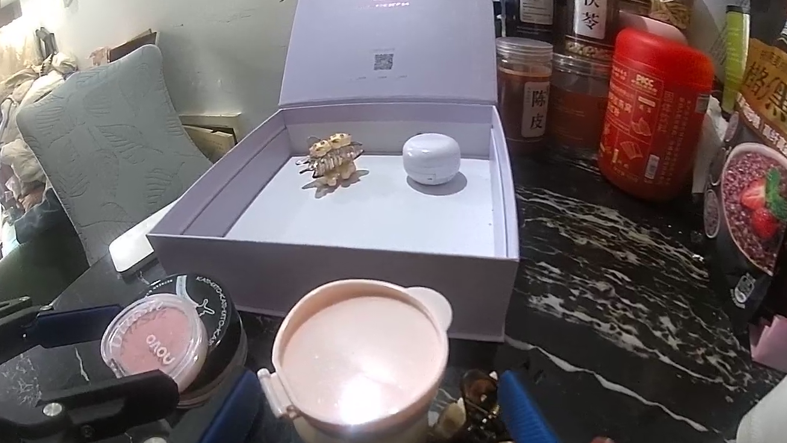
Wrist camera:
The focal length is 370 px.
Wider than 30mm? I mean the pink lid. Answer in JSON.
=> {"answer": true}
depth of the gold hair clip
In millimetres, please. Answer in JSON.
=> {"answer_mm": 317}
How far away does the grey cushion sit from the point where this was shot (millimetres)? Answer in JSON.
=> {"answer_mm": 681}
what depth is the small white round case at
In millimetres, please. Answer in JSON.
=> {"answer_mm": 292}
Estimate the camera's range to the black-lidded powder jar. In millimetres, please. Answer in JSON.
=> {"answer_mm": 158}
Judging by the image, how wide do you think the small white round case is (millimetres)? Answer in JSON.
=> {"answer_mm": 49}
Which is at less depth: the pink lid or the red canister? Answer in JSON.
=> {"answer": "pink lid"}
